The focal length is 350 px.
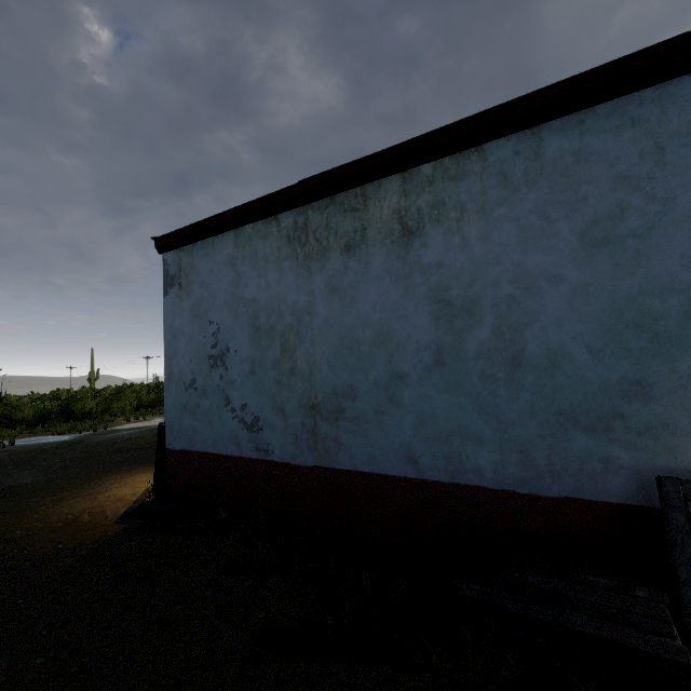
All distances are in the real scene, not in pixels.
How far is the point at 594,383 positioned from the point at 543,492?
1.00 metres

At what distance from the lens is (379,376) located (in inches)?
146

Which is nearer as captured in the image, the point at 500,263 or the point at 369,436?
the point at 500,263

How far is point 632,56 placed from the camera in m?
2.63

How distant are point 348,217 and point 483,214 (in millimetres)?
1473

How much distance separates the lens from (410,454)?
3496 mm

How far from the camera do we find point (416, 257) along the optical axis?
11.6 ft

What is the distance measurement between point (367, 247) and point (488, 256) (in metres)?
1.27

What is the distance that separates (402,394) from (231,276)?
9.73 feet

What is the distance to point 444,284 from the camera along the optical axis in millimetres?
3381

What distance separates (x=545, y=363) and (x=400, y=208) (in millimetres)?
2072

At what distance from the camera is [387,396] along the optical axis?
365 cm

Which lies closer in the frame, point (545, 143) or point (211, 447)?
point (545, 143)

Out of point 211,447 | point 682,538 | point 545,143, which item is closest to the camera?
point 682,538

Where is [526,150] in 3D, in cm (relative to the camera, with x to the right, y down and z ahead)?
(160, -172, 305)

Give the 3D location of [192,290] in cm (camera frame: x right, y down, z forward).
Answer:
(-235, -84, 532)

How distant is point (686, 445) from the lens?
2475 mm

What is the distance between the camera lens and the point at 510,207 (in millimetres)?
3105

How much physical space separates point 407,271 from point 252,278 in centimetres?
222

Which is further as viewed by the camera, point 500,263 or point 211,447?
point 211,447

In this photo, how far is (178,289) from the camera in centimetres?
550

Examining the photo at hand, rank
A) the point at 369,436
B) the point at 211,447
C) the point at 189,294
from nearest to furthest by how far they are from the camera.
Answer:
the point at 369,436, the point at 211,447, the point at 189,294

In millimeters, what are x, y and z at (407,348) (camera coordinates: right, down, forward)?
(638, 28, 3549)
